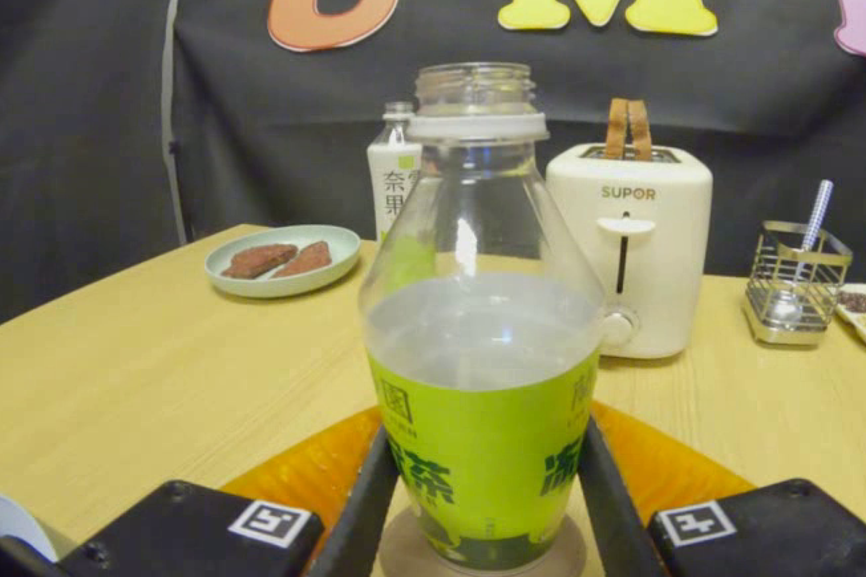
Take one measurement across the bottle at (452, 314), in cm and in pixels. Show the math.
Real size ≈ 5.6 cm
Edge pixels: (359, 308), (599, 324)
Size in the image = √((599 − 359)² + (324 − 308)²) = 241 px
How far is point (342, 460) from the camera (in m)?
0.097
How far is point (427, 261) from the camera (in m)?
0.093
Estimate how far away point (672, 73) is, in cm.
50.4
